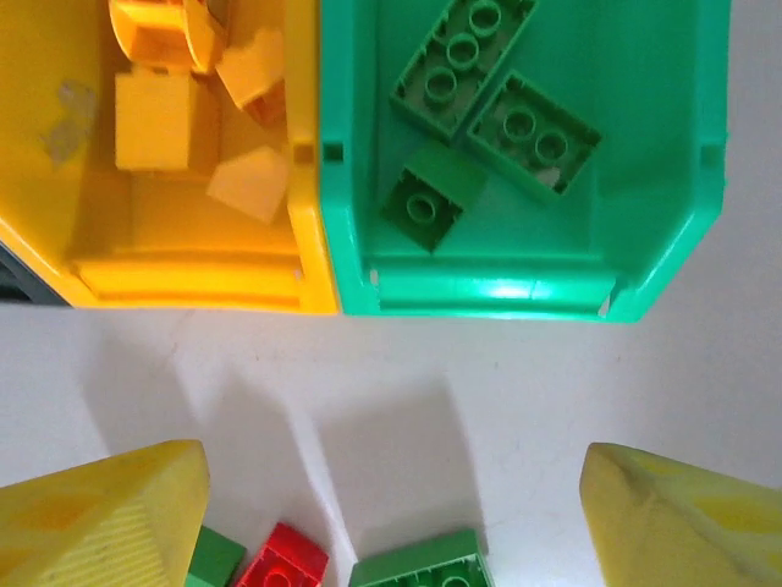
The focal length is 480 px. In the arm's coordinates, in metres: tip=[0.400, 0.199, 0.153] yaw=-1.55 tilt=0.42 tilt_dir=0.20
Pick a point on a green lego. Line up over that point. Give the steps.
Green lego: at (438, 88)
Going straight down, the gripper lands at: (416, 348)
Error right in the image ≈ 0.009 m
Error up in the image ≈ 0.114 m
Image right, in the arm's axes = (cos(yaw), sin(yaw)) = (cos(-1.55), sin(-1.55)) = (0.021, -1.000)
Image up, in the arm's axes = (-sin(yaw), cos(yaw)) = (1.000, 0.021)
Move = error right * image right + error up * image up = 0.009 * (0.021, -1.000) + 0.114 * (1.000, 0.021) = (0.114, -0.007) m
Target = tip + move = (0.400, 0.199) + (0.114, -0.007) = (0.514, 0.192) m
Distance to move = sqrt(0.114^2 + (-0.007)^2) = 0.114 m
Lined up before moving (within 0.02 m)? 0.114 >= 0.02, so no
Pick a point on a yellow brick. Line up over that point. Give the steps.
Yellow brick: at (166, 110)
Going straight down, the gripper lands at: (416, 348)
Error right in the image ≈ -0.102 m
Error up in the image ≈ 0.102 m
Image right, in the arm's axes = (cos(yaw), sin(yaw)) = (cos(-1.55), sin(-1.55)) = (0.021, -1.000)
Image up, in the arm's axes = (-sin(yaw), cos(yaw)) = (1.000, 0.021)
Move = error right * image right + error up * image up = -0.102 * (0.021, -1.000) + 0.102 * (1.000, 0.021) = (0.100, 0.104) m
Target = tip + move = (0.400, 0.199) + (0.100, 0.104) = (0.500, 0.303) m
Distance to move = sqrt(0.100^2 + 0.104^2) = 0.144 m
Lined up before moving (within 0.02 m)? 0.144 >= 0.02, so no
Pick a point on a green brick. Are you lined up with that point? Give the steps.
Green brick: at (446, 561)
Going straight down, the gripper lands at: (416, 348)
Error right in the image ≈ 0.015 m
Error up in the image ≈ -0.093 m
Image right, in the arm's axes = (cos(yaw), sin(yaw)) = (cos(-1.55), sin(-1.55)) = (0.021, -1.000)
Image up, in the arm's axes = (-sin(yaw), cos(yaw)) = (1.000, 0.021)
Move = error right * image right + error up * image up = 0.015 * (0.021, -1.000) + (-0.093) * (1.000, 0.021) = (-0.093, -0.017) m
Target = tip + move = (0.400, 0.199) + (-0.093, -0.017) = (0.307, 0.182) m
Distance to move = sqrt((-0.093)^2 + (-0.017)^2) = 0.095 m
Lined up (within 0.02 m)? 0.095 >= 0.02, so no
